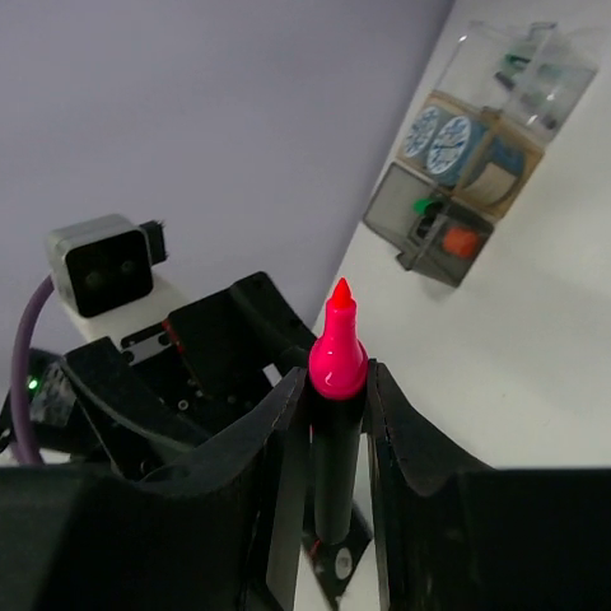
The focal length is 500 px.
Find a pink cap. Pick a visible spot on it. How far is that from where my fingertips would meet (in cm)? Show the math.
Where the fingertips would meet: pixel (339, 374), depth ≈ 14.9 cm
Pink cap: pixel (339, 357), depth ≈ 12.9 cm
Forward = object depth − fingertip depth = 12.9 − 14.9 = -2.0 cm
Right of the fingertips ≈ 0.1 cm
Down from the fingertips ≈ -0.7 cm
Straight-line distance = √(forward² + right² + down²) = √((-2.0)² + 0.1² + (-0.7)²) = 2.1 cm
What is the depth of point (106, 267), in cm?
24.9
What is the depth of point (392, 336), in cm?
58.9
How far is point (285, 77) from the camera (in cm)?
70.4
